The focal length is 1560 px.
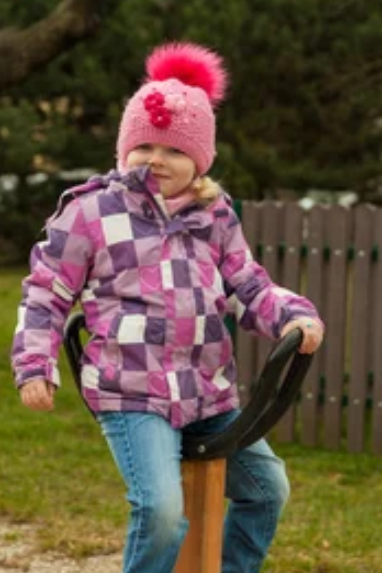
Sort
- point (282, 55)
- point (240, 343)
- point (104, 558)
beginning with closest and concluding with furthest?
point (104, 558), point (240, 343), point (282, 55)

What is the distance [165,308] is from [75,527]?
409 cm

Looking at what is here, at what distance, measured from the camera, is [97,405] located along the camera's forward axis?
12.4 feet

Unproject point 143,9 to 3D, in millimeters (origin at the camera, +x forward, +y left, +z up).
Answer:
(25675, 784, 4599)

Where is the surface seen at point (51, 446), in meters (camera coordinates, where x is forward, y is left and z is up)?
(9.94, 0.89, -1.02)

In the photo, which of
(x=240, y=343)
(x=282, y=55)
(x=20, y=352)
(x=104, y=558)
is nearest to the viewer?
(x=20, y=352)

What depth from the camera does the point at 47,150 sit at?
25919 mm

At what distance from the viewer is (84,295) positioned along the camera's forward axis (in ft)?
12.7

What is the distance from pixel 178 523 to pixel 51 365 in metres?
0.49

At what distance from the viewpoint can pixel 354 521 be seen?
8.03m

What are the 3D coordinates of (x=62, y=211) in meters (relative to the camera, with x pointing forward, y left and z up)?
(3.86, 0.32, 0.19)

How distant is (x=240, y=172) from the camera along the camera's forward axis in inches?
961

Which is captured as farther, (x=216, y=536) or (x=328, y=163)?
(x=328, y=163)

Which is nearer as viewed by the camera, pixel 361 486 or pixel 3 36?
pixel 361 486

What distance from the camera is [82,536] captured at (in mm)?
7489

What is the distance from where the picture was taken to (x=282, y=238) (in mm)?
10608

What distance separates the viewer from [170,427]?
3.76m

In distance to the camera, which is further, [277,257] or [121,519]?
[277,257]

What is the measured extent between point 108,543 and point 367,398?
11.3 ft

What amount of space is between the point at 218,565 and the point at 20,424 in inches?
270

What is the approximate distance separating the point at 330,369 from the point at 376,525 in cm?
263

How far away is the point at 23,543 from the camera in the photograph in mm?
7401

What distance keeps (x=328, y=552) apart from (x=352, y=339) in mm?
3092
